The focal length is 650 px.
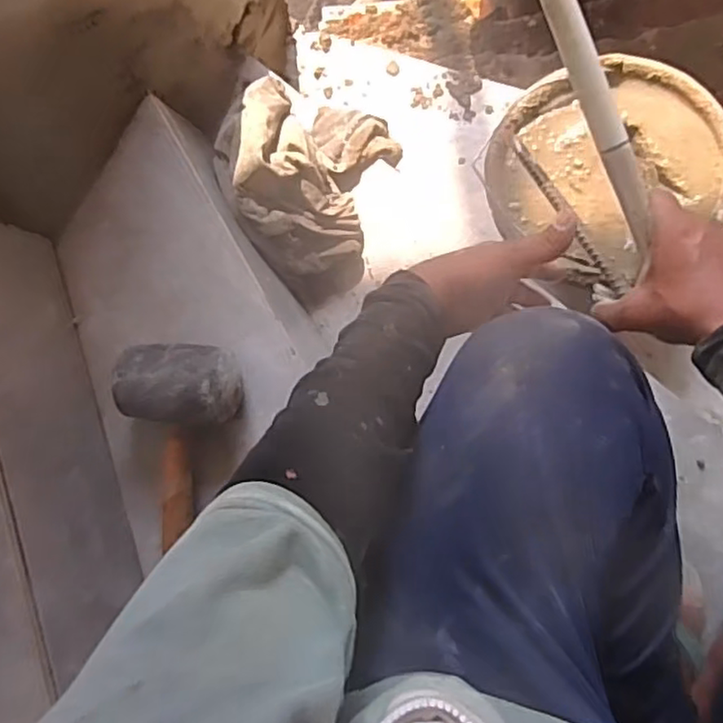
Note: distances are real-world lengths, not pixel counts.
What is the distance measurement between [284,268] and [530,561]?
1.363 ft

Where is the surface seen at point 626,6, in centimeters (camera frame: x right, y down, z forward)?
(44.9, -60.3, 109.2)

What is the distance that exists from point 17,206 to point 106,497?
0.274 metres

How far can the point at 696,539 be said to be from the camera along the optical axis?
0.689 metres

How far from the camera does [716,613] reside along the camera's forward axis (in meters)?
0.664

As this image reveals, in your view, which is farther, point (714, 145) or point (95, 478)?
point (714, 145)

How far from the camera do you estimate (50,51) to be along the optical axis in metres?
0.522

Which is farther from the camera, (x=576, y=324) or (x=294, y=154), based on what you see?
(x=294, y=154)

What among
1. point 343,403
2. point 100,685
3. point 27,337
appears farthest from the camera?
point 27,337

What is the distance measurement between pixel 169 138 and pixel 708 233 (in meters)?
0.474

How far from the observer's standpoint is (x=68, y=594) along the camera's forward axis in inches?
20.13

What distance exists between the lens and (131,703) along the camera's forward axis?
0.783 feet

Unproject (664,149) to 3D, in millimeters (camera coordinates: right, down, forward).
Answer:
(330, -231, 708)

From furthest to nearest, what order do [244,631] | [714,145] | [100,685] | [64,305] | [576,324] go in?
1. [714,145]
2. [64,305]
3. [576,324]
4. [244,631]
5. [100,685]

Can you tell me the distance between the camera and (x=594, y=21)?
1.145m

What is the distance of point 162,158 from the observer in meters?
0.617

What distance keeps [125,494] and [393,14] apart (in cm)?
110.1

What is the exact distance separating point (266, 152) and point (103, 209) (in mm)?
171

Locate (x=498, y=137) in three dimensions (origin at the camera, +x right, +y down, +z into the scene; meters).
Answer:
(0.154, -0.252, 0.726)

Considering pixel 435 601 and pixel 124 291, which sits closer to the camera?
pixel 435 601

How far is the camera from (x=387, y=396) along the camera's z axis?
422 millimetres

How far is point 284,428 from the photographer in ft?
1.321

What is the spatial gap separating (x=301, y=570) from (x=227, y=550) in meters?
0.047
